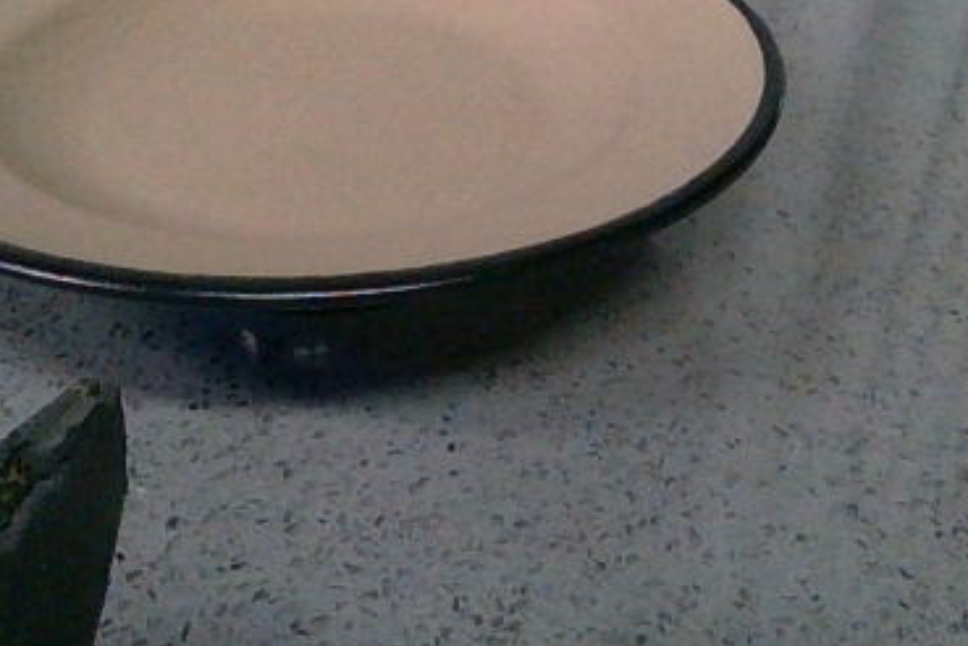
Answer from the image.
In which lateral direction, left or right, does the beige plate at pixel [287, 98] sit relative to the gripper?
left
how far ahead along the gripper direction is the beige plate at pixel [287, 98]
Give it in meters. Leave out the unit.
0.187
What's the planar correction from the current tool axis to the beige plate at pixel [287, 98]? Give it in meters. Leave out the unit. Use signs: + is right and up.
[-0.052, -0.057]
